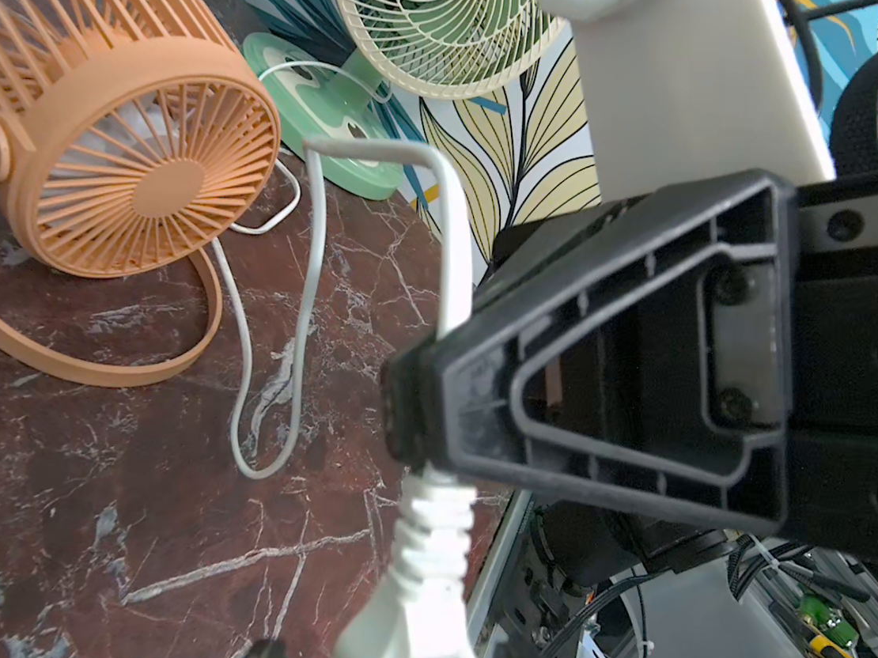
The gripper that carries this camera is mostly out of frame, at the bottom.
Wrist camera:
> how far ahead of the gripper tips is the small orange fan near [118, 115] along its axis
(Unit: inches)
6.3 in
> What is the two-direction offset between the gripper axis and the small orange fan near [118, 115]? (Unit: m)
left by 0.104 m, then up by 0.073 m
